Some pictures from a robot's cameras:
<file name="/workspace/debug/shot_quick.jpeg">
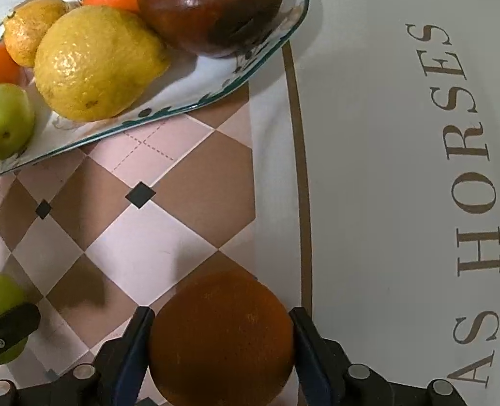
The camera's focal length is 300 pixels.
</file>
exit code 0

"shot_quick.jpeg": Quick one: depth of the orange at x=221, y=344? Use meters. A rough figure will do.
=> 0.08 m
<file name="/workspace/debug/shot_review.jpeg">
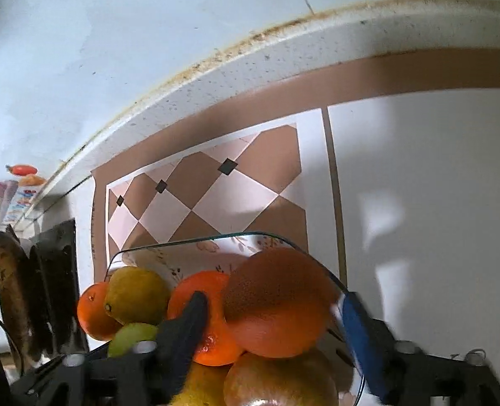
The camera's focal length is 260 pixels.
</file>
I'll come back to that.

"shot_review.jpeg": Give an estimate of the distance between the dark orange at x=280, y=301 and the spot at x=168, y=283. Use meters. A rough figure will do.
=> 0.15 m
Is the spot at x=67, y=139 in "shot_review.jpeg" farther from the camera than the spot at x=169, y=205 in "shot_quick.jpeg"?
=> yes
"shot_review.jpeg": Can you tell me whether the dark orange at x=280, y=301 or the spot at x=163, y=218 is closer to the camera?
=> the dark orange at x=280, y=301
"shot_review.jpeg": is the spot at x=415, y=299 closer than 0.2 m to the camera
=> yes
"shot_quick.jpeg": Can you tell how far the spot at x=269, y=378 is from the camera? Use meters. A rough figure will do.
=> 0.08 m
